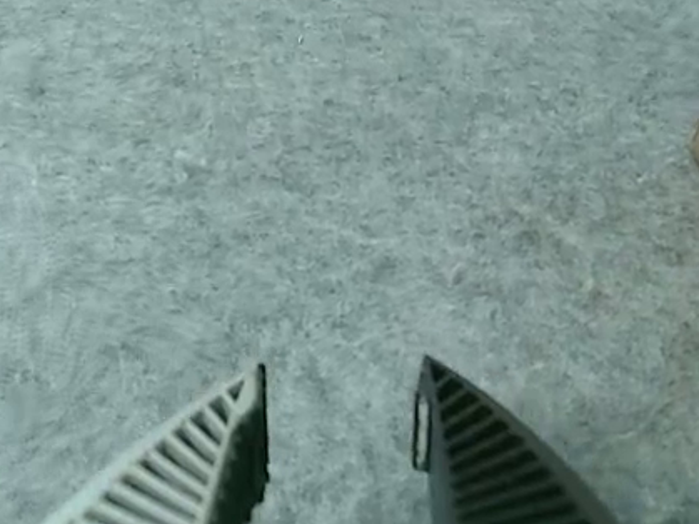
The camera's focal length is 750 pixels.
Which lies at the greater depth: the spot at pixel (102, 364) or the spot at pixel (246, 468)? The spot at pixel (102, 364)
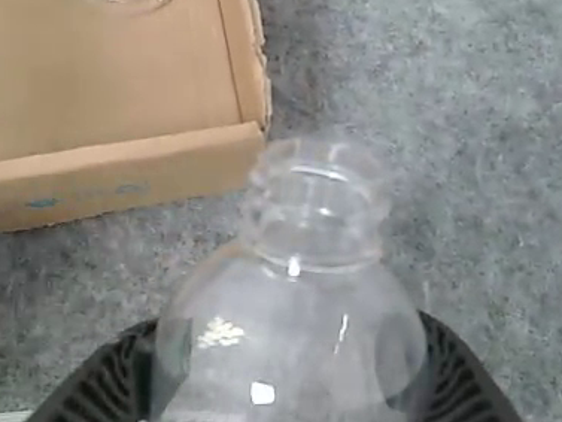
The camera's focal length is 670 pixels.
Which lies at the greater depth: the spot at pixel (32, 45) or the spot at pixel (286, 364)? The spot at pixel (32, 45)
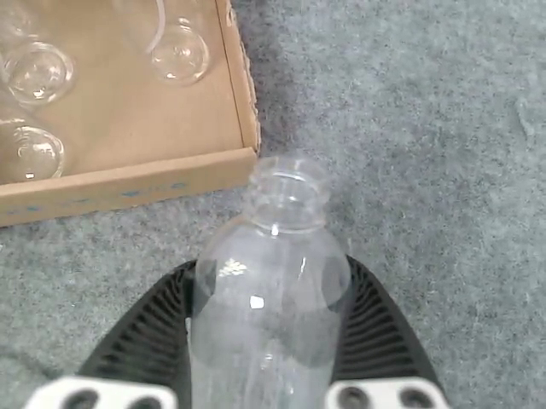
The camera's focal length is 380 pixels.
Which lies at the greater depth: the spot at pixel (476, 181) or the spot at pixel (182, 298)? The spot at pixel (476, 181)
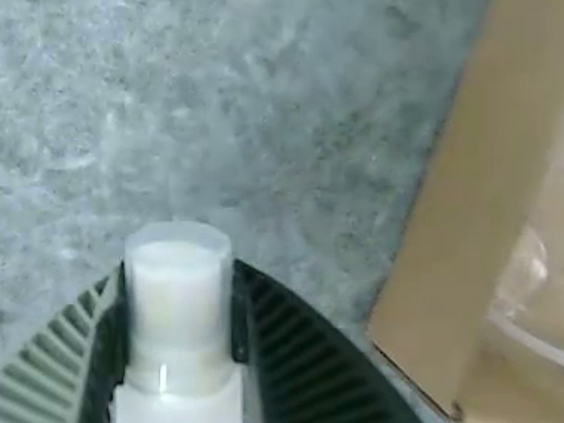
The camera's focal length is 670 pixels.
Which lies at the greater depth: the spot at pixel (489, 116) or the spot at pixel (232, 302)? The spot at pixel (489, 116)
